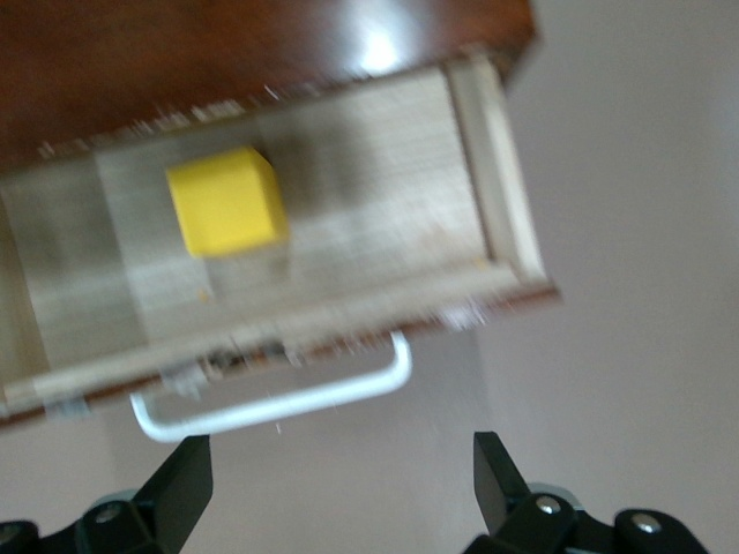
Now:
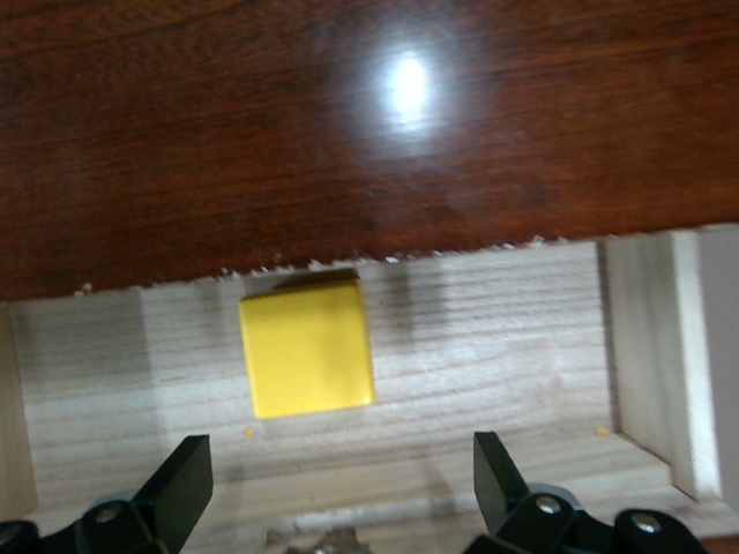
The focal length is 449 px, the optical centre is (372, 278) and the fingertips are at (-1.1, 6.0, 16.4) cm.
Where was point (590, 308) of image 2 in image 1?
[456, 168]
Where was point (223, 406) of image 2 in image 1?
[180, 280]
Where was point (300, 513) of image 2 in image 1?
[234, 328]
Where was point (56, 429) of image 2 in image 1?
[56, 313]
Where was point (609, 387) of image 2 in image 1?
[479, 226]
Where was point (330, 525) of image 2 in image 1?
[257, 334]
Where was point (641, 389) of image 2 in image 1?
[494, 215]
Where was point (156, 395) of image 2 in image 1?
[128, 277]
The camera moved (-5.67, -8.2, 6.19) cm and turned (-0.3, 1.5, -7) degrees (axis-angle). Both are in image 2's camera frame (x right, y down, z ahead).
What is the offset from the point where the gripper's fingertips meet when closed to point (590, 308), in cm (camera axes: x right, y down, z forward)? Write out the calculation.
Same point in image 1: (456, 168)
Lens distortion: small
Corrected for the turn = (456, 168) rotated by (0.3, -1.5, 7) degrees = (457, 176)
Parallax in x = 457 - 590 = -133 px
Pixels from centre = 457 - 372 = 85 px
Depth = (focal length * move right - pixels from centre * move ahead) / parallax = (449 * (-5.67) - 85 * 6.19) / (-133) = (-2545.83 - 526.15) / (-133) = -3071.98 / (-133) = 23.1 cm
Right of the camera = (x - centre x) * depth / focal length = (590 - 372) * 23.1 / 449 = 11.2 cm
Down from the camera = (y - centre y) * depth / focal length = (308 - 278) * 23.1 / 449 = 1.5 cm
Offset = (right, down, depth) - fingertips = (11.2, 1.5, 23.1) - (-1.1, 6.0, 16.4) = (12.3, -4.5, 6.7) cm
Between the fingers? no
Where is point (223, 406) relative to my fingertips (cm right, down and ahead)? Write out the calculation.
Same point in image 1: (180, 280)
Lens distortion: small
Corrected for the turn = (180, 280) rotated by (0.3, -1.5, 7) degrees = (167, 253)
Parallax in y = 253 - 406 = -153 px
Pixels from centre = 253 - 278 = -25 px
Depth = (focal length * move down - pixels from centre * move ahead) / parallax = (449 * (-8.2) - (-25) * 6.19) / (-153) = (-3681.8 - (-154.75)) / (-153) = -3527.05 / (-153) = 23.1 cm
Right of the camera = (x - centre x) * depth / focal length = (223 - 372) * 23.1 / 449 = -7.7 cm
Down from the camera = (y - centre y) * depth / focal length = (406 - 278) * 23.1 / 449 = 6.6 cm
Offset = (right, down, depth) - fingertips = (-7.7, 6.6, 23.1) - (-1.1, 6.0, 16.4) = (-6.6, 0.6, 6.7) cm
Between the fingers? no
